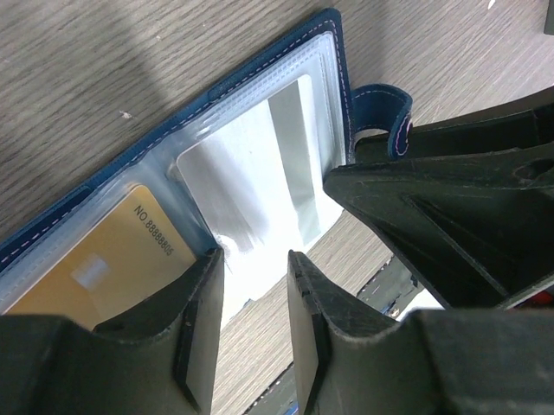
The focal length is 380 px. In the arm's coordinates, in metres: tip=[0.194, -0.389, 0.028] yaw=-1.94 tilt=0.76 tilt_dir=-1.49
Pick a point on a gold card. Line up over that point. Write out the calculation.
Gold card: pixel (132, 255)
Where the gripper would land: (243, 247)
Gap right in the picture ≈ -0.045 m
Gap up in the picture ≈ 0.022 m (measured in the arm's xy plane; from this camera angle, the point appears below the landing spot)
Picture right, in the arm's axes = (cos(yaw), sin(yaw)) = (cos(-1.94), sin(-1.94)) = (-0.361, -0.933)
Picture up, in the arm's axes = (-sin(yaw), cos(yaw)) = (0.933, -0.361)
Move = gap right × picture right + gap up × picture up = -0.045 × (-0.361, -0.933) + 0.022 × (0.933, -0.361) = (0.037, 0.034) m
Target = tip + move = (0.194, -0.389) + (0.037, 0.034) = (0.231, -0.355) m
Distance to move = √(0.037² + 0.034²) = 0.050 m
Lined up before the move (within 0.02 m)? 0.050 ≥ 0.02, so no
